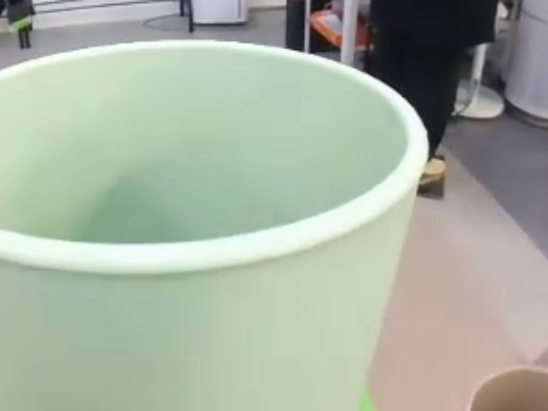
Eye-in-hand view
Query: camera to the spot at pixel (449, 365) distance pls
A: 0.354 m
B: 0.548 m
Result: B
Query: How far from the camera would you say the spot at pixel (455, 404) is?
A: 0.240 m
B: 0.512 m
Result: B
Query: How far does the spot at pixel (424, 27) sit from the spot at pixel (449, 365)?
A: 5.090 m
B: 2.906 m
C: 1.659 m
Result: C
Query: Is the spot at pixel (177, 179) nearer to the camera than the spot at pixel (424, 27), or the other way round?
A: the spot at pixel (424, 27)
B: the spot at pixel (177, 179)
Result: B
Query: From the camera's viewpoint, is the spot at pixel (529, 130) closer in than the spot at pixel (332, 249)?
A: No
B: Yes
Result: A
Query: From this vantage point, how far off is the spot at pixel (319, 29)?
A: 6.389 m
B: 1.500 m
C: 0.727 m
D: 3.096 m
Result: D
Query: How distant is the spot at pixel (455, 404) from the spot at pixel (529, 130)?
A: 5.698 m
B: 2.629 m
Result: B
